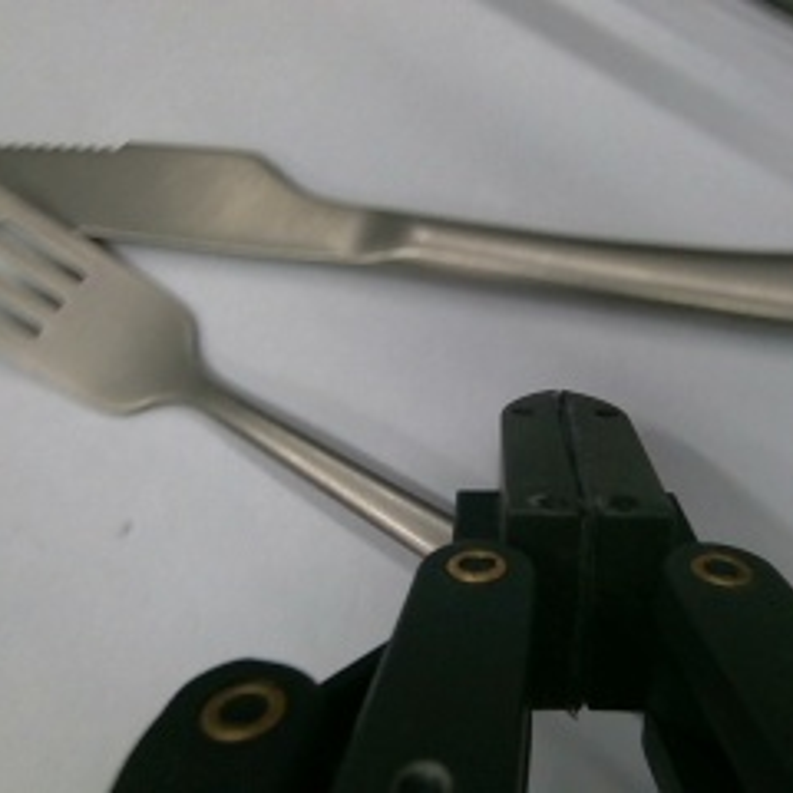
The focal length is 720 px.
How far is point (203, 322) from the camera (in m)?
0.12
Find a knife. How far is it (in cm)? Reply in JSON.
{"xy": [173, 196], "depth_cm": 12.8}
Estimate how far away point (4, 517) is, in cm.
11.4
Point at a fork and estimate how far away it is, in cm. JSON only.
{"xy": [84, 322], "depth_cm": 12.2}
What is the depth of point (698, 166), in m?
0.12
